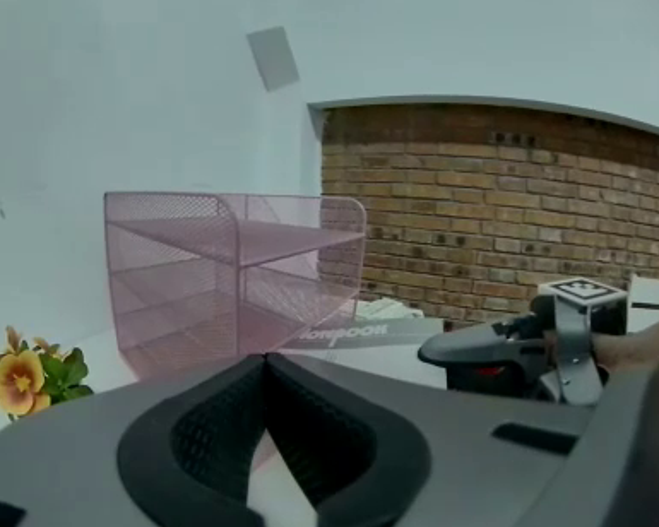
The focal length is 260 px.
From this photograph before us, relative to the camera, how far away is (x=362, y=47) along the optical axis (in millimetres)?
762

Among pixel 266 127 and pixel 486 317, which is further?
pixel 486 317

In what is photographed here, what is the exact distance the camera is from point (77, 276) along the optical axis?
31.9 centimetres

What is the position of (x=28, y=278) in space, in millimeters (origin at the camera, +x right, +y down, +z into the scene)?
(-460, 39, 232)

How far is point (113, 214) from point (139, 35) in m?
0.430

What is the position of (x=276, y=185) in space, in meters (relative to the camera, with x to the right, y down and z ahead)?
(-0.188, -0.286, 0.901)

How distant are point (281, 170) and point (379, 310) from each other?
2.012 ft

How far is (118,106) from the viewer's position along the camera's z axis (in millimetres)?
330

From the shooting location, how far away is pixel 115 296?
0.301 metres

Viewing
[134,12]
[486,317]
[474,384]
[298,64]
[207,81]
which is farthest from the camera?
[486,317]

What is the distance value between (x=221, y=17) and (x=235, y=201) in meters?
0.616

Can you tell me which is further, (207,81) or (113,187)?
(207,81)

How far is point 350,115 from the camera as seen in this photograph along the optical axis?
3.216 ft

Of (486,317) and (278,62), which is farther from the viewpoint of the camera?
(486,317)

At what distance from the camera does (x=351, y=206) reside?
0.343 meters

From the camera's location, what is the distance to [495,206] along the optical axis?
36.68 inches

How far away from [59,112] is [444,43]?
1.098 meters

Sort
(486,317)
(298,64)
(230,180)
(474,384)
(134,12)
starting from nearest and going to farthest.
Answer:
1. (474,384)
2. (134,12)
3. (230,180)
4. (298,64)
5. (486,317)

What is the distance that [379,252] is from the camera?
107.1 cm

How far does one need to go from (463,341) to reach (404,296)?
89.1 cm

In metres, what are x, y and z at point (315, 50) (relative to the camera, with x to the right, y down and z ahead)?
(-0.010, -0.796, 0.793)

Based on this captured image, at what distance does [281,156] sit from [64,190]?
71.6 centimetres

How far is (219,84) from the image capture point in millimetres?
592
